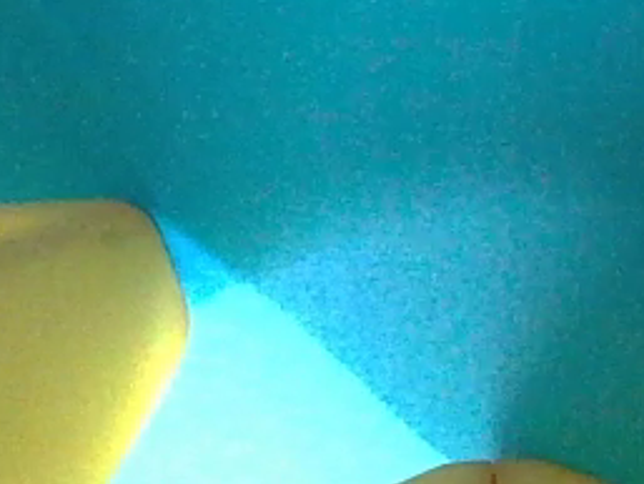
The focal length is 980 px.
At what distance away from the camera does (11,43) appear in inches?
4.00

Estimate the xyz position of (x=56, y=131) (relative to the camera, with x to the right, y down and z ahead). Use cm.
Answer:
(-2.7, -1.2, 10.5)

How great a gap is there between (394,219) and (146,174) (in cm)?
3.0

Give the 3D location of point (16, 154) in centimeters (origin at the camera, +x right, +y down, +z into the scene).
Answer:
(-3.2, -1.0, 11.1)

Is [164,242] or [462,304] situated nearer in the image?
[462,304]

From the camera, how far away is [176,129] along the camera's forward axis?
94 millimetres

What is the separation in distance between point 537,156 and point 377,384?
0.116 ft

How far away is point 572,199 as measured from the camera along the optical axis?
6.8cm

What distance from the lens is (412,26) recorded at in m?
0.070

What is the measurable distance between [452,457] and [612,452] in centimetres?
1.9

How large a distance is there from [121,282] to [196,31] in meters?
0.023

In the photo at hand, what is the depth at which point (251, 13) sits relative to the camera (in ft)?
0.264

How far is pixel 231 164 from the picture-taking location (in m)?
0.092

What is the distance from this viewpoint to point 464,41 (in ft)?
0.221

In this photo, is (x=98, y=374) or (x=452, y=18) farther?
(x=98, y=374)

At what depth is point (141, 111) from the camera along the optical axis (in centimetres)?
9.6

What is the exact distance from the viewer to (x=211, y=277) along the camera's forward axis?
10.4 cm

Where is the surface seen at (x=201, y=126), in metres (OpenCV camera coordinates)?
(-0.011, -0.011, 0.092)

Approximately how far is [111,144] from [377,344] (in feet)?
0.110

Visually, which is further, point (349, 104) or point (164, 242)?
point (164, 242)
